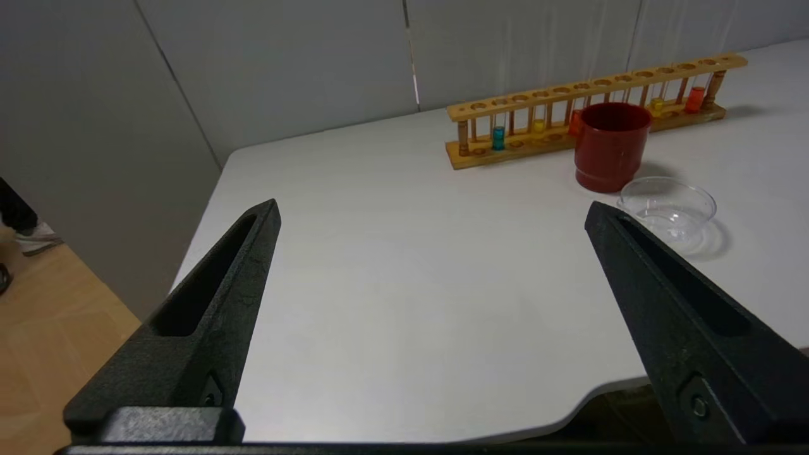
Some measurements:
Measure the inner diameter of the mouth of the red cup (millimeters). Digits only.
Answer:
74
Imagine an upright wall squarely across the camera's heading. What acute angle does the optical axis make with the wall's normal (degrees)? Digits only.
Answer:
42
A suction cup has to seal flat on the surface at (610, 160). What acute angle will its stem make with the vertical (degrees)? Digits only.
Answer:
90
